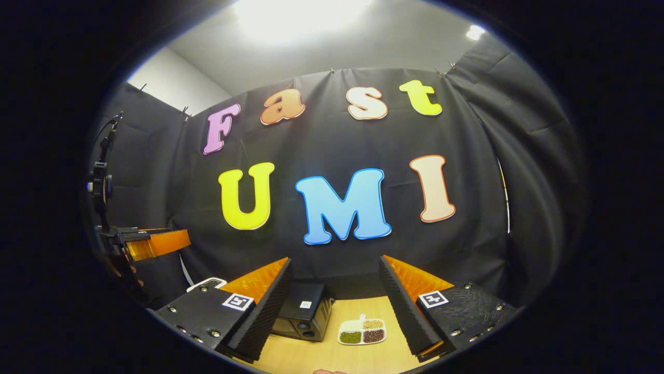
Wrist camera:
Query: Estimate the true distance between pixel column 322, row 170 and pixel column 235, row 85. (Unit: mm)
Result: 2389 mm
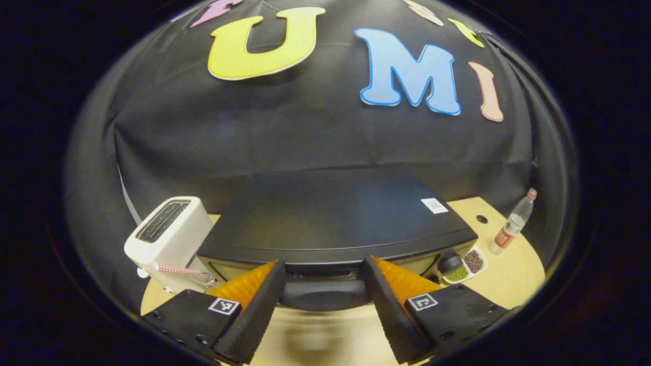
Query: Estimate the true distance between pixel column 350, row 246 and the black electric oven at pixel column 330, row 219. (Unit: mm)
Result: 50 mm
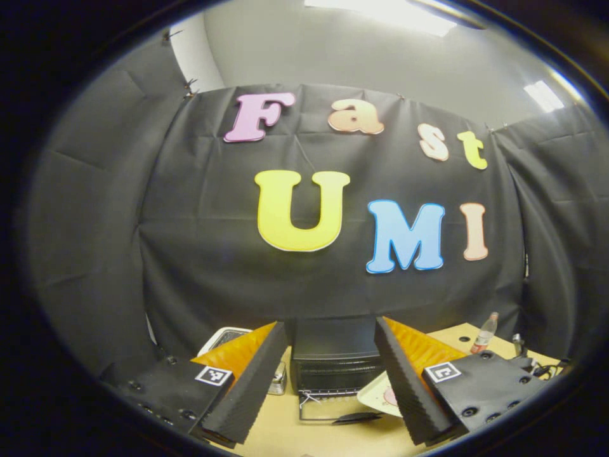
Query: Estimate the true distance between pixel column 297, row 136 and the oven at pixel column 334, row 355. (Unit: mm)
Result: 879 mm
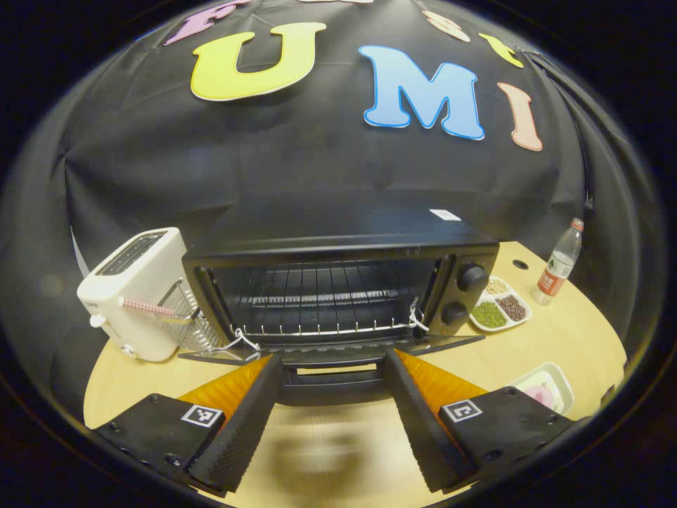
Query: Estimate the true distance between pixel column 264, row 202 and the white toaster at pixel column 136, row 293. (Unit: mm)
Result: 261 mm
